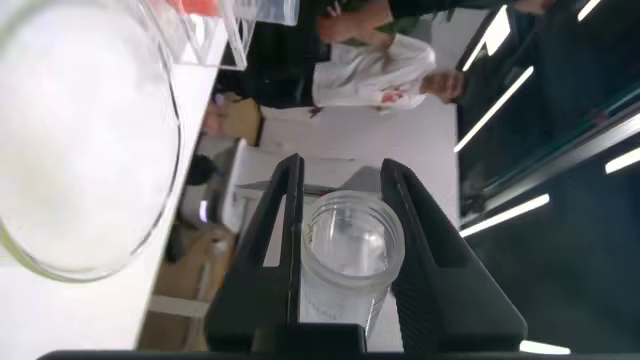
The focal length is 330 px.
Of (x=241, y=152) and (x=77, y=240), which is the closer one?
(x=77, y=240)

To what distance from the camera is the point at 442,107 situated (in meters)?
3.664

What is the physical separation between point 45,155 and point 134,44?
0.396ft

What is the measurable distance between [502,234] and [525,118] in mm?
1712

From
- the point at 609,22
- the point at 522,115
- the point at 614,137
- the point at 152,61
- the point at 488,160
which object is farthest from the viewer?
the point at 488,160

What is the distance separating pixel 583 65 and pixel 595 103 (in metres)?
0.481

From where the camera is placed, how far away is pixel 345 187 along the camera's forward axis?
1.963 metres

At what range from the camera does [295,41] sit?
1.617 metres

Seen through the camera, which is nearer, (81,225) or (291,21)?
(81,225)

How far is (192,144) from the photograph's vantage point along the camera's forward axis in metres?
0.392

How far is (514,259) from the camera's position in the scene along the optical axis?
456.1 cm

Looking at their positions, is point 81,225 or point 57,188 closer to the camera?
point 57,188

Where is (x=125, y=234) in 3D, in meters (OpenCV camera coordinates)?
(-0.167, 0.044, 0.281)

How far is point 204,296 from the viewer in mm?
2528

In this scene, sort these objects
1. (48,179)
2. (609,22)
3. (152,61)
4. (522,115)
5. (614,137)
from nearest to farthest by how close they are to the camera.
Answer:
1. (48,179)
2. (152,61)
3. (614,137)
4. (609,22)
5. (522,115)

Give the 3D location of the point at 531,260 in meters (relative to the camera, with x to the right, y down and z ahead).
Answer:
(2.814, 1.011, 4.226)

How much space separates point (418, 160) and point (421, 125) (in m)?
0.432

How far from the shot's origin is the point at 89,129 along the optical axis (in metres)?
0.227

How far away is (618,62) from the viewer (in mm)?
3165

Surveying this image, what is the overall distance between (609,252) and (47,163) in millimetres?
4324

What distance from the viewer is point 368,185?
1.971 meters

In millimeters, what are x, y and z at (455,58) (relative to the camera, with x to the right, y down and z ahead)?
(1854, -1676, 4329)

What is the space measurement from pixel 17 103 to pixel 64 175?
5.2 centimetres
